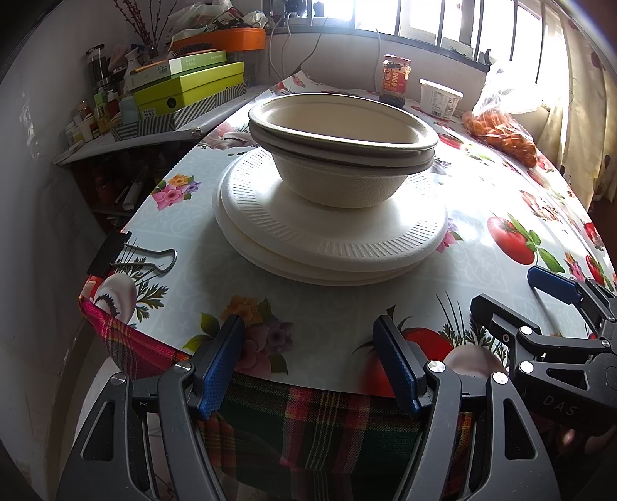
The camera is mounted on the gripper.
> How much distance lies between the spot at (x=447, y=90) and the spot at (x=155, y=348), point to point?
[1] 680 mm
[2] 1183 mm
1
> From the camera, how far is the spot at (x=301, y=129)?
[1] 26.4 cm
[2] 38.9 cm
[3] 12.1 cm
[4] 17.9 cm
4
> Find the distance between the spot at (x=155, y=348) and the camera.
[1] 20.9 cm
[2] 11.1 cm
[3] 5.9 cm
2
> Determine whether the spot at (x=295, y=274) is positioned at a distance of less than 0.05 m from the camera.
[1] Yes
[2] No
2
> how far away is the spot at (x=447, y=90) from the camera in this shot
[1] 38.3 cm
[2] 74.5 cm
1
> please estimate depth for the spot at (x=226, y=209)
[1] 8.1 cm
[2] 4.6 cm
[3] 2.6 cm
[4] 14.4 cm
4
